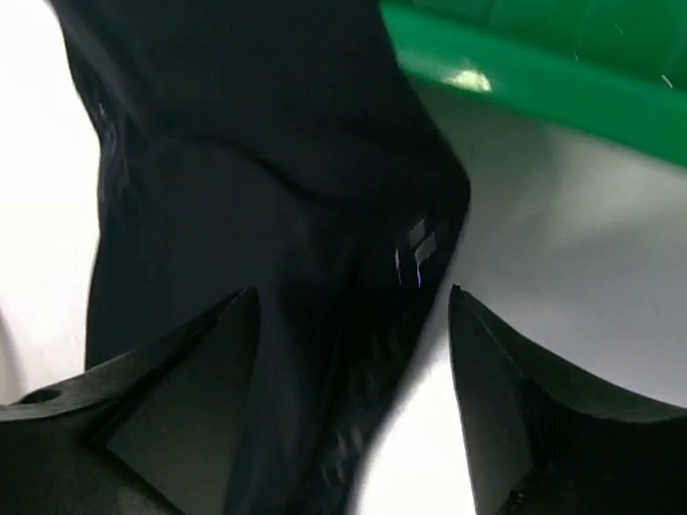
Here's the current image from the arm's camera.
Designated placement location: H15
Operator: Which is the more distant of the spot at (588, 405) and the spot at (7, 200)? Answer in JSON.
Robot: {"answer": "spot at (7, 200)"}
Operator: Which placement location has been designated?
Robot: The designated placement location is H15.
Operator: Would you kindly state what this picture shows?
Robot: The picture shows a gripper's dark fingers positioned near a piece of black cloth on a white surface, beside the edge of a green object.
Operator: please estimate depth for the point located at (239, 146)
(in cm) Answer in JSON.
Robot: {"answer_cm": 18}
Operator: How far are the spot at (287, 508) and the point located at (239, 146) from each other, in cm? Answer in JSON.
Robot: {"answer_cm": 13}
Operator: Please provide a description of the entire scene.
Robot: A piece of dark fabric lies across a white surface, with small pale marks visible on part of it. A glossy green object with a raised rim occupies the upper right corner. Two dark gripper fingers extend into the view from the lower left and lower right.
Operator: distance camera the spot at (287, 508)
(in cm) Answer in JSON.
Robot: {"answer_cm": 20}
